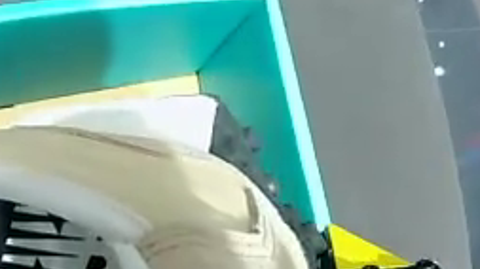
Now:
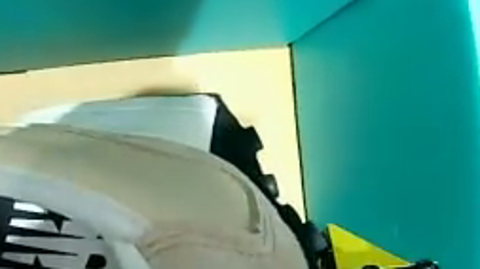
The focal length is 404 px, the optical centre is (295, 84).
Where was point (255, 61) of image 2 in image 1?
[174, 83]
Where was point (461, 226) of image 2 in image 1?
[293, 177]
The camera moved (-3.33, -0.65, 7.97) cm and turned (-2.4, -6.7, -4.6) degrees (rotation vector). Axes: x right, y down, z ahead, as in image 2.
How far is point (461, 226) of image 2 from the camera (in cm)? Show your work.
In image 1: (293, 177)
Lens distortion: too large to triangulate
Depth ~ 11.1 cm
